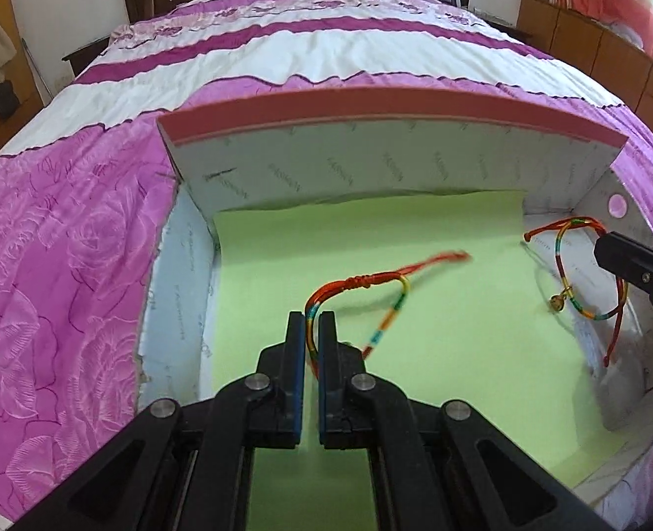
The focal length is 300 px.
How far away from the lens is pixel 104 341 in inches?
4.82

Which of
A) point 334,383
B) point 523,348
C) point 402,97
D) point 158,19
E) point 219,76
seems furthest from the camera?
point 158,19

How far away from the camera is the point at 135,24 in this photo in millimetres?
725

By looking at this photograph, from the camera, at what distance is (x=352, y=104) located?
106mm

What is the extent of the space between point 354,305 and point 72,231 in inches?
7.28

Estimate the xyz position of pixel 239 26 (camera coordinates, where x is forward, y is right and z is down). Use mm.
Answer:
(566, -212, -599)

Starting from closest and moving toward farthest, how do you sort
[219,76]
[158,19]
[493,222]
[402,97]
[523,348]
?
[402,97] → [523,348] → [493,222] → [219,76] → [158,19]

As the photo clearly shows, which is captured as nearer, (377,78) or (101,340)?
(101,340)

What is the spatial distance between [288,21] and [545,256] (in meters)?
0.76

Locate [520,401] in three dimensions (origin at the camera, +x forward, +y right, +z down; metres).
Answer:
(0.113, 0.094, 0.066)

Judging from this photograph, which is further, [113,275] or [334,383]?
[113,275]

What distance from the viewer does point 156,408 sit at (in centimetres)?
6.3

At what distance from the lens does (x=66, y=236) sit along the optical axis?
14.6cm

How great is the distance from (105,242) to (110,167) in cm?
9.3

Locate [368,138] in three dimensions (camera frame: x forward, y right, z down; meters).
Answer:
(0.121, 0.019, -0.054)

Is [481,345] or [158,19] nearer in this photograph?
[481,345]

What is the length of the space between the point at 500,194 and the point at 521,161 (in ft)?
0.09

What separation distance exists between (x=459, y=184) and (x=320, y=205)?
0.08m

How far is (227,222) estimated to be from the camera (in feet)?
0.49

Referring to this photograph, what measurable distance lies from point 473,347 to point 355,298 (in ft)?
0.21

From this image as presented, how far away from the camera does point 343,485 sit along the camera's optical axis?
0.10m

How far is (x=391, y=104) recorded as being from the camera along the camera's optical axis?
0.11 metres

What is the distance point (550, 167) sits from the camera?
0.461 ft
